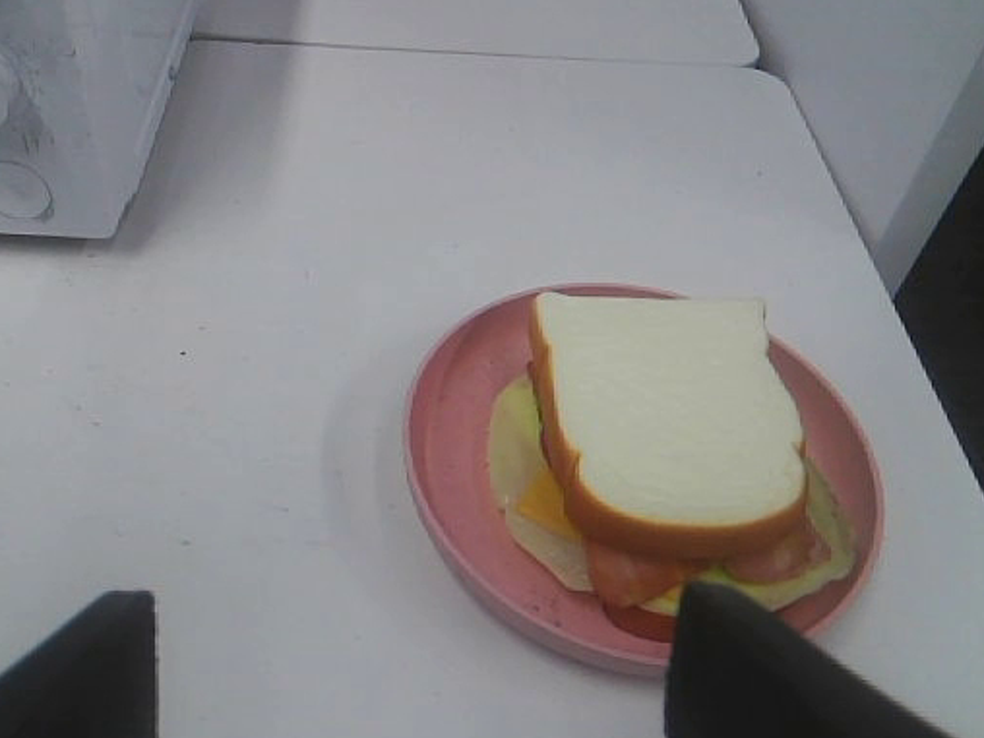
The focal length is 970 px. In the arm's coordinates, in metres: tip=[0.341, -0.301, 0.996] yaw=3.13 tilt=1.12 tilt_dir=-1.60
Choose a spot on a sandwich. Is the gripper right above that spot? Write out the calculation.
Sandwich: pixel (665, 432)
Spot straight below the gripper: below the image
Error right in the image ≈ 0.119 m
Error up in the image ≈ 0.202 m
Image right, in the arm's axes = (cos(yaw), sin(yaw)) = (cos(3.13), sin(3.13)) = (-1.000, 0.012)
Image up, in the arm's axes = (-sin(yaw), cos(yaw)) = (-0.012, -1.000)
Move = error right · image right + error up · image up = 0.119 · (-1.000, 0.012) + 0.202 · (-0.012, -1.000) = (-0.121, -0.201) m
New position = tip + move = (0.341, -0.301) + (-0.121, -0.201) = (0.220, -0.502) m
Length of the move = √((-0.121)² + (-0.201)²) = 0.235 m
Lined up (within 0.02 m)? 0.235 ≥ 0.02, so no
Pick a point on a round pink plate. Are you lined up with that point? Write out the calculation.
Round pink plate: pixel (452, 463)
Spot straight below the gripper: below the image
Error right in the image ≈ 0.035 m
Error up in the image ≈ 0.219 m
Image right, in the arm's axes = (cos(yaw), sin(yaw)) = (cos(3.13), sin(3.13)) = (-1.000, 0.012)
Image up, in the arm's axes = (-sin(yaw), cos(yaw)) = (-0.012, -1.000)
Move = error right · image right + error up · image up = 0.035 · (-1.000, 0.012) + 0.219 · (-0.012, -1.000) = (-0.038, -0.219) m
New position = tip + move = (0.341, -0.301) + (-0.038, -0.219) = (0.303, -0.520) m
Length of the move = √((-0.038)² + (-0.219)²) = 0.222 m
Lined up (within 0.02 m)? 0.222 ≥ 0.02, so no
